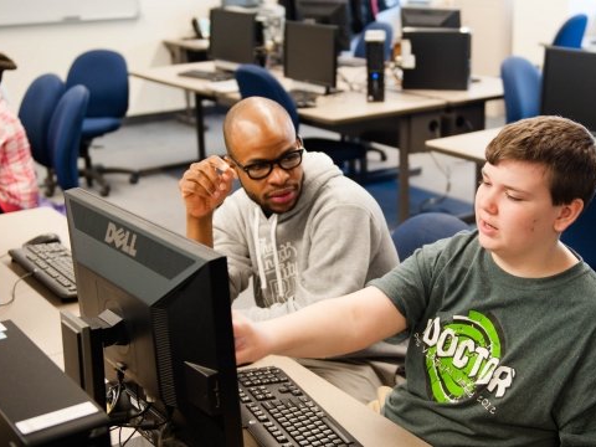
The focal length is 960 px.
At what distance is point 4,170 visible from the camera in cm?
379

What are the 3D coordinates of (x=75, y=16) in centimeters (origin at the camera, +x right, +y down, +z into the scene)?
(-167, -155, 728)

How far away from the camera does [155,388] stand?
1441 millimetres

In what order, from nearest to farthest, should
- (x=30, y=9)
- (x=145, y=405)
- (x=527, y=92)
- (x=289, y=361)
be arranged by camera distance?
(x=145, y=405), (x=289, y=361), (x=527, y=92), (x=30, y=9)

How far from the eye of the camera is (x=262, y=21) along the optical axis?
5.92 metres

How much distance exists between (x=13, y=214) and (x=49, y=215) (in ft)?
0.42

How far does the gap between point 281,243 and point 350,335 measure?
0.54 m

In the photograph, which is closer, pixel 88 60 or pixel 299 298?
pixel 299 298

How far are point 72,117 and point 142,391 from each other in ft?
9.48

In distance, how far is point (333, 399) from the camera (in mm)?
1843

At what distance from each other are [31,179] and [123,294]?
8.24 feet

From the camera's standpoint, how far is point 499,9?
7524mm

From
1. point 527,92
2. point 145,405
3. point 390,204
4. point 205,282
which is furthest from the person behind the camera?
point 390,204

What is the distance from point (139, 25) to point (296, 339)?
6.29 metres

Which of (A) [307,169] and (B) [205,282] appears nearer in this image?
(B) [205,282]

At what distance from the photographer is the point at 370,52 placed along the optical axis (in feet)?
15.9

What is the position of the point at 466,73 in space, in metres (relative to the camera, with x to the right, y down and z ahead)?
(0.89, -0.79, 5.08)

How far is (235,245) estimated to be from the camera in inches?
91.6

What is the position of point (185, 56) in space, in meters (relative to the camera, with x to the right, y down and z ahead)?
(-0.88, -1.32, 7.63)

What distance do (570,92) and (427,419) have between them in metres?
2.36

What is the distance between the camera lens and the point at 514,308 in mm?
1626

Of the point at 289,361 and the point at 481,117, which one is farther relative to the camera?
the point at 481,117

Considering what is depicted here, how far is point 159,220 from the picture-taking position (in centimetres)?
522
